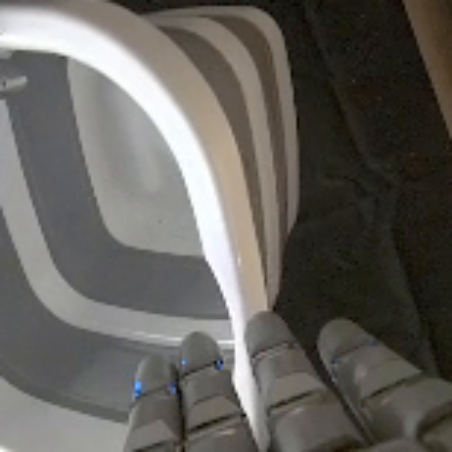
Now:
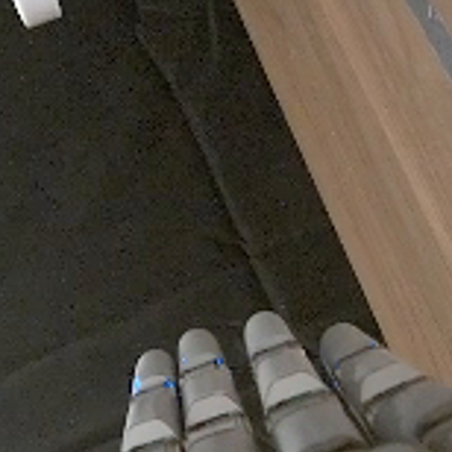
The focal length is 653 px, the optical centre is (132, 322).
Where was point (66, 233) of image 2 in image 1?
hidden
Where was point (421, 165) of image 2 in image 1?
out of view
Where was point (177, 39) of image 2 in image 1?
out of view
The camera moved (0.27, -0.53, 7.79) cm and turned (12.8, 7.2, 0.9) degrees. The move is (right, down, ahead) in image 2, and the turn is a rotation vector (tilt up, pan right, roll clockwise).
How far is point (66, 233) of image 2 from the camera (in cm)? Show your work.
Match in image 1: hidden, so can't triangulate
Estimated depth ≈ 64.5 cm
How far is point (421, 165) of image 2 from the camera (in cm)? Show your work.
Match in image 1: out of view, so can't triangulate
Estimated depth ≈ 40.7 cm
